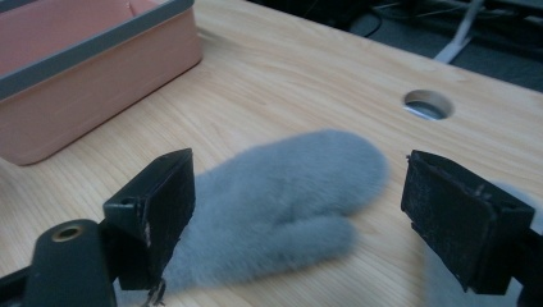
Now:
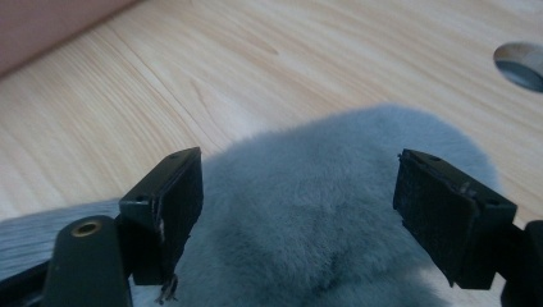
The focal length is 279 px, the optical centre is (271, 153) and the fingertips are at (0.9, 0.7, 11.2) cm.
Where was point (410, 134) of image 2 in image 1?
[336, 144]
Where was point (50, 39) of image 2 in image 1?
[125, 102]
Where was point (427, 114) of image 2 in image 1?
[351, 133]
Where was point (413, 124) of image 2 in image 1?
[338, 138]
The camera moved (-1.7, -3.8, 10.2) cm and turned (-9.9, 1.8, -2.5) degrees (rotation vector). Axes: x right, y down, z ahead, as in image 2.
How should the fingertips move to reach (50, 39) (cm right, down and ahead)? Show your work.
In image 1: (125, 102)
Lens distortion: small
With the camera's turn undone = (125, 102) rotated by (9.9, -1.8, 2.5) degrees = (109, 41)
Disparity in x = 109 - 50 = 59 px
Pixels from centre = 109 - 271 = -162 px
Depth = (focal length × move right - pixels from centre × move ahead) / disparity = (279 × (-1.7) - (-162) × 10.2) / 59 = (-474.3 - (-1652.4)) / 59 = 1178.1 / 59 = 20.0 cm
Right of the camera ≈ -16.0 cm
Down from the camera ≈ -8.3 cm
From the fingertips = (right, down, depth) - fingertips = (-16.0, -8.3, 20.0) - (0.9, 0.7, 11.2) = (-16.9, -9.0, 8.8) cm
Between the fingers? no
